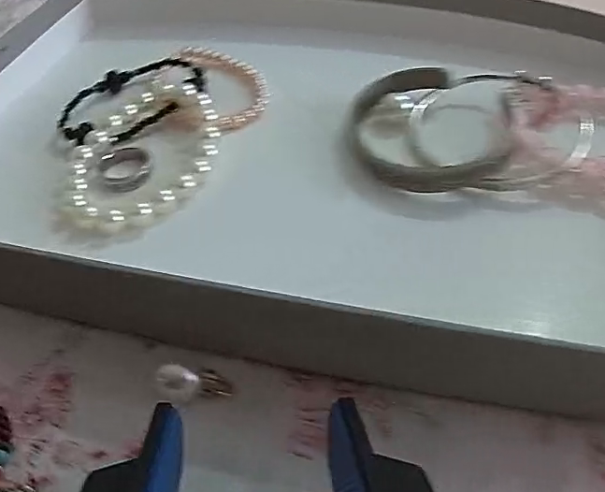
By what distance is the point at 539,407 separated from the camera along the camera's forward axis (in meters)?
0.14

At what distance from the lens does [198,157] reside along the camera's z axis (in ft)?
0.69

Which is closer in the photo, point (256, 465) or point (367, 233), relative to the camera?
point (256, 465)

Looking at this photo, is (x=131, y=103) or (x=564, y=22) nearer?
(x=131, y=103)

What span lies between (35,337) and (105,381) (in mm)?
31

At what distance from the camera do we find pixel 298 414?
0.14m

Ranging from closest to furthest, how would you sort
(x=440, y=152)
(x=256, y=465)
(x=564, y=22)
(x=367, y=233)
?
(x=256, y=465)
(x=367, y=233)
(x=440, y=152)
(x=564, y=22)

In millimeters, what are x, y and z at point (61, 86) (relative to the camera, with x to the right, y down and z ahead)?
(-119, -81, 264)

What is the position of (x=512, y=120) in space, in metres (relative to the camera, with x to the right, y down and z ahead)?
(0.083, -0.050, 0.214)

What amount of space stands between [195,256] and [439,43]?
173 mm

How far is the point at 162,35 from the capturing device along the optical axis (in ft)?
0.96

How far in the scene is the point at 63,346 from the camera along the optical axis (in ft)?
0.53

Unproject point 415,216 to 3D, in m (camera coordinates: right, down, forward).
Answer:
(0.038, -0.010, 0.194)

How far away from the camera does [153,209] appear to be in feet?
0.63

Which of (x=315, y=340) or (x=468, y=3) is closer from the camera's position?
(x=315, y=340)

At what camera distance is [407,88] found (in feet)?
0.77

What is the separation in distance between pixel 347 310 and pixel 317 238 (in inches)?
2.55

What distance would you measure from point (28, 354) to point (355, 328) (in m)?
0.10

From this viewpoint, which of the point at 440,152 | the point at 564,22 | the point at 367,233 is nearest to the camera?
the point at 367,233

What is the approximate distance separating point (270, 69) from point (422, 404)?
0.581 ft

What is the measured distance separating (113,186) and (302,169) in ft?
0.23

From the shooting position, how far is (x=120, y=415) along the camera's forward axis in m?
0.14

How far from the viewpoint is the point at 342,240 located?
0.614ft
